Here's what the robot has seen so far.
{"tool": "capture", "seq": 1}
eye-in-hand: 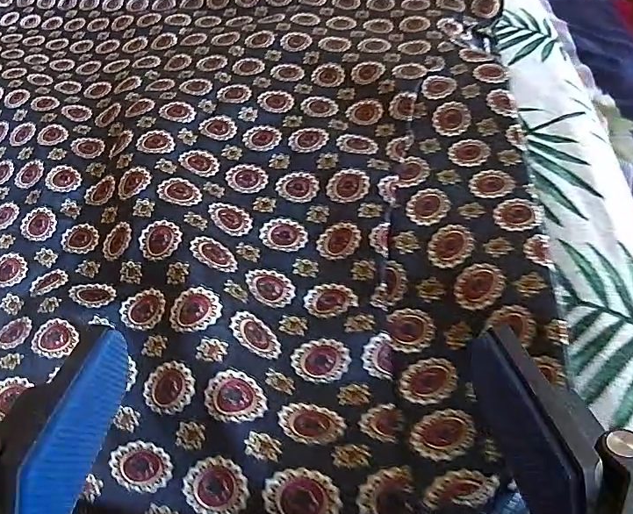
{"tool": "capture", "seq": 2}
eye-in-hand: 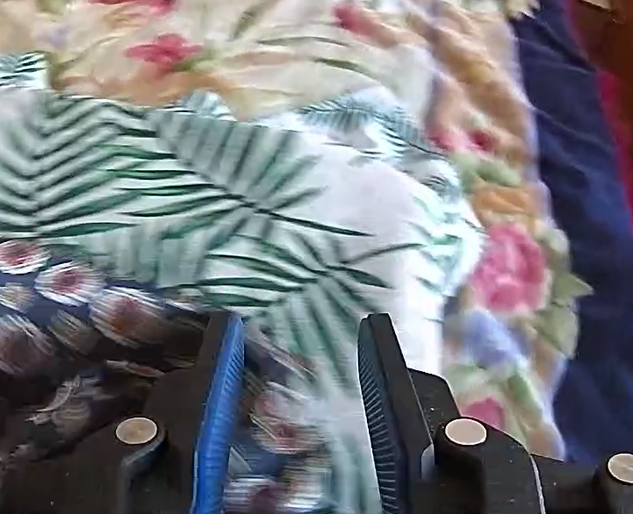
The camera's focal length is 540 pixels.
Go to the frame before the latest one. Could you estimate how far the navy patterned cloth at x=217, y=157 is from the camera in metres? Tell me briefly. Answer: Roughly 0.226 metres.
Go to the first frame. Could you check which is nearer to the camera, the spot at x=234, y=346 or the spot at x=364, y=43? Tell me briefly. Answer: The closer one is the spot at x=234, y=346.
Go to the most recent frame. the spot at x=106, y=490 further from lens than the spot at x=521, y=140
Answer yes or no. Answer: No
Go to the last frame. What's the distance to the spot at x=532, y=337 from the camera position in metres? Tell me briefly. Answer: Roughly 0.563 metres.
